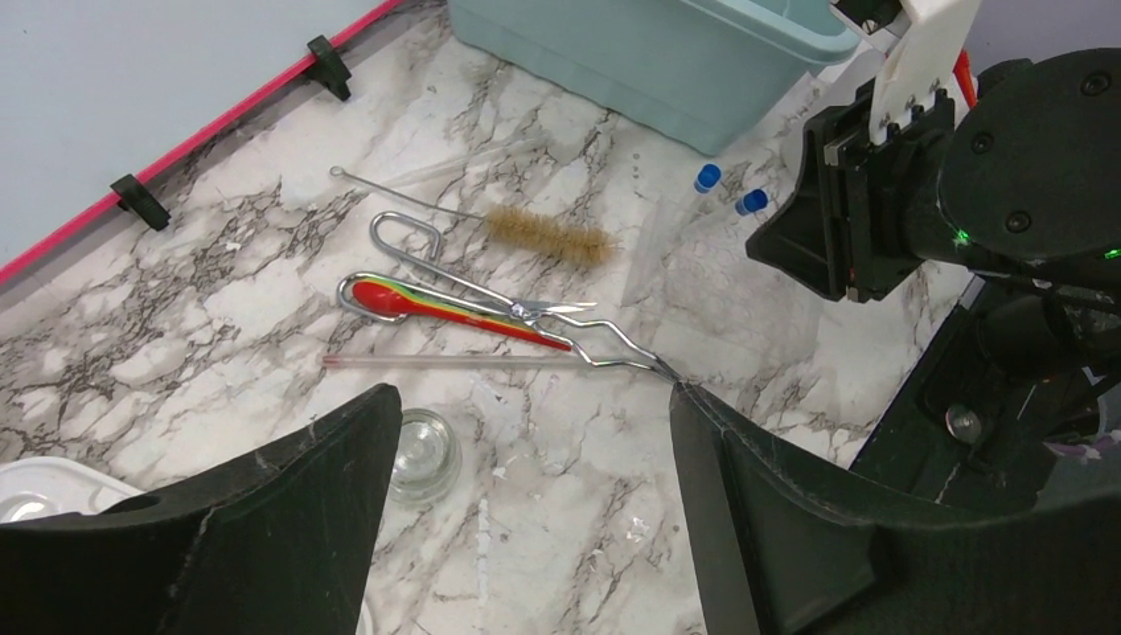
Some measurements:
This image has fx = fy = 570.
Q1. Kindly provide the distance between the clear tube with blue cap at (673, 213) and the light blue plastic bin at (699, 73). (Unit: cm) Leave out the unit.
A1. 10.3

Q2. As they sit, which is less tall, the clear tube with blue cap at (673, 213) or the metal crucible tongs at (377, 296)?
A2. metal crucible tongs

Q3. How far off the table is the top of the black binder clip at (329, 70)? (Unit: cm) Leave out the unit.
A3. 3.9

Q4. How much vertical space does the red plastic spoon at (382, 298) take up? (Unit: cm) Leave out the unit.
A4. 1.6

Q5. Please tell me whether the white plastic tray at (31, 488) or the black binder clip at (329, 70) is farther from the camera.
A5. black binder clip

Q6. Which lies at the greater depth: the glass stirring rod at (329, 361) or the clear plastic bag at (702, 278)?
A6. clear plastic bag

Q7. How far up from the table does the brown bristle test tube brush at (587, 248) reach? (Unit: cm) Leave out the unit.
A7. 2.2

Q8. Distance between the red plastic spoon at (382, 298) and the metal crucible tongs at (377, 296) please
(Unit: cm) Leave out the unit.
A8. 0.3

